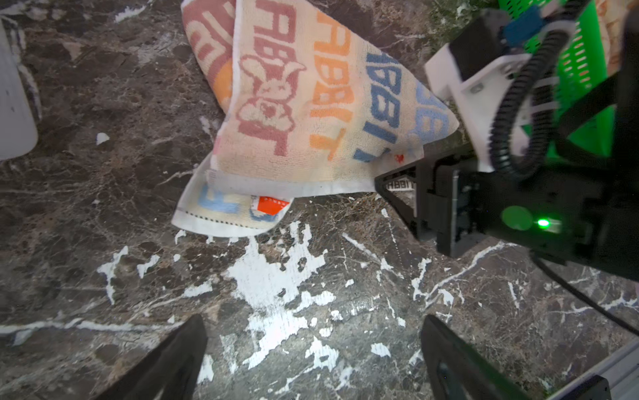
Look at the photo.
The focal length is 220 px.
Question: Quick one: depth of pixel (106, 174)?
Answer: Maybe 7.7 inches.

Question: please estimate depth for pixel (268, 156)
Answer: Somewhere near 7.4 inches.

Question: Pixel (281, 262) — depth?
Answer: It's 9.1 inches away.

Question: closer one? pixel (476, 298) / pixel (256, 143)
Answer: Pixel (256, 143), I think.

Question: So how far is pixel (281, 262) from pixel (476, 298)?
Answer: Roughly 10.5 inches in a straight line.

